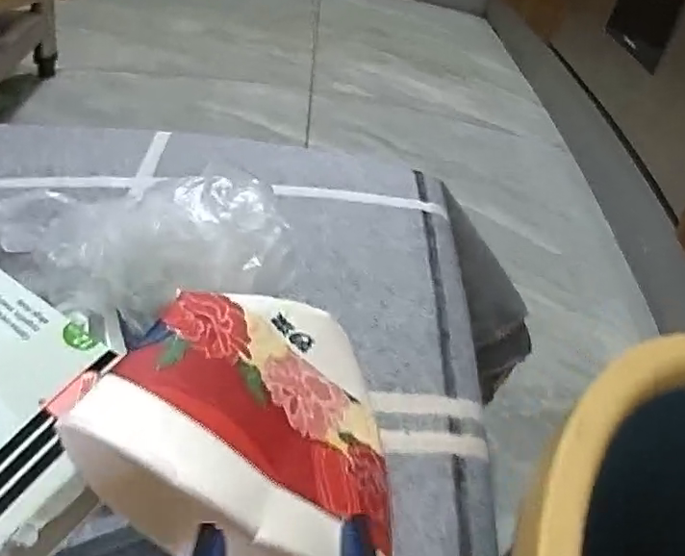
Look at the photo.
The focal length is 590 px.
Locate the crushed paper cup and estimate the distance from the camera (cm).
(247, 433), 12.9 centimetres
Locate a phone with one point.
This image doesn't seem to have a phone in it.
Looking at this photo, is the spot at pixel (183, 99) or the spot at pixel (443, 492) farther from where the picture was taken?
The spot at pixel (183, 99).
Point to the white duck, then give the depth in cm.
I can't tell, because I don't see any white duck.
